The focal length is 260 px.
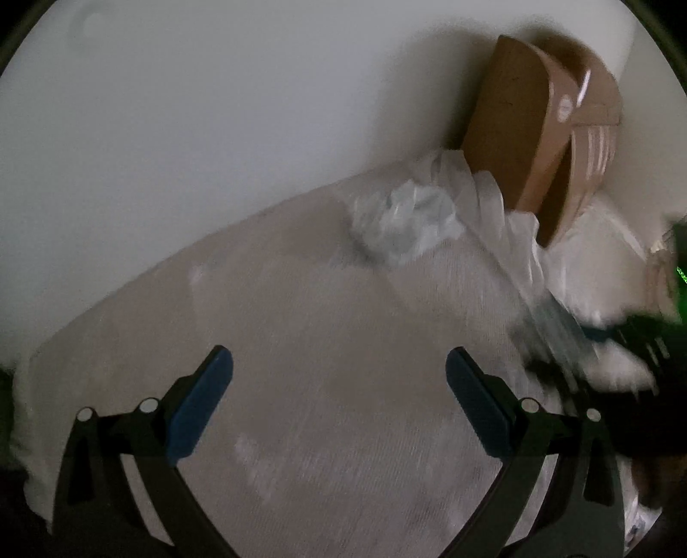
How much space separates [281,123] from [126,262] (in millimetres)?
202

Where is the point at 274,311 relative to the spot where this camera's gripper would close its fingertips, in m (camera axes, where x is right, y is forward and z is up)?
(-0.048, 0.058, 0.011)

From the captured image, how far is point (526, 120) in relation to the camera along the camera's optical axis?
7.31 inches

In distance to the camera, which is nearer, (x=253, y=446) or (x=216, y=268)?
(x=253, y=446)

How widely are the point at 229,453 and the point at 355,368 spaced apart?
10.7cm

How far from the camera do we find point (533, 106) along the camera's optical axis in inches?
6.57

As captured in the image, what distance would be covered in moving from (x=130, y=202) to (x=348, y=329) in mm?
213

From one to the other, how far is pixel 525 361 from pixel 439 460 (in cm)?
10.6

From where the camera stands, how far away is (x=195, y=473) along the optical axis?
0.126 m

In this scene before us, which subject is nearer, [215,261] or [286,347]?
[286,347]

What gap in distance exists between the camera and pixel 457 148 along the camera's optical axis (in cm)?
30.7

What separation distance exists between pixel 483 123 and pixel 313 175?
212mm

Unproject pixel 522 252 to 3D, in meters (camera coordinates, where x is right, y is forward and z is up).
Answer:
(0.182, 0.215, 0.026)

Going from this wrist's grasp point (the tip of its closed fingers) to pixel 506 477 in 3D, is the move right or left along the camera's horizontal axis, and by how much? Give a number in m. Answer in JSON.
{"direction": "right", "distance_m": 0.041}

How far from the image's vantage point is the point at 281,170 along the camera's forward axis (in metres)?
0.236

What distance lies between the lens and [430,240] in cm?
22.4

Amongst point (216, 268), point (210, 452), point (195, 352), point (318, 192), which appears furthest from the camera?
point (318, 192)

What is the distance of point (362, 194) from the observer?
247 mm

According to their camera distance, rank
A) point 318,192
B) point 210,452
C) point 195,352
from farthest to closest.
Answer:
point 318,192
point 195,352
point 210,452

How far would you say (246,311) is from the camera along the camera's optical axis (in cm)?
18.8

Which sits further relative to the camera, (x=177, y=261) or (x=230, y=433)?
(x=177, y=261)

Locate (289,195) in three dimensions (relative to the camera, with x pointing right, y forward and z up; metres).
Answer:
(-0.048, 0.244, 0.081)

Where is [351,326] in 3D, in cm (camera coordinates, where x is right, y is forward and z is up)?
(0.9, 18.5, -3.3)

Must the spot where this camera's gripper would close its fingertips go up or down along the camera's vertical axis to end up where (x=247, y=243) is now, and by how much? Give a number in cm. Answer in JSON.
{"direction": "up", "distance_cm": 6.6}

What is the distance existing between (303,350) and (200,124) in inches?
7.47

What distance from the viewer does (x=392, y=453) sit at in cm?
14.2

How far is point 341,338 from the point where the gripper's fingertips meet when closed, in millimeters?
51
